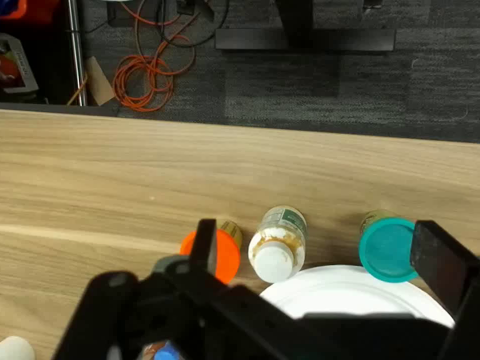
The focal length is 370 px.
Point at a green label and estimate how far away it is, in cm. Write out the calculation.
Position in the image: (291, 219)
Edge pixels: (283, 211), (306, 229)
Apparent span = √((306 - 283)² + (229 - 211)²) = 29 px
Real span ≈ 2.4 cm
Distance = focal length · real span / apparent span = 370 · 2.4 / 29 = 30.6 cm
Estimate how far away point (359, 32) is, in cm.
124.0
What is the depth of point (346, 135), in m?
0.320
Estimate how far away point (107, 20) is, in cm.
144.0
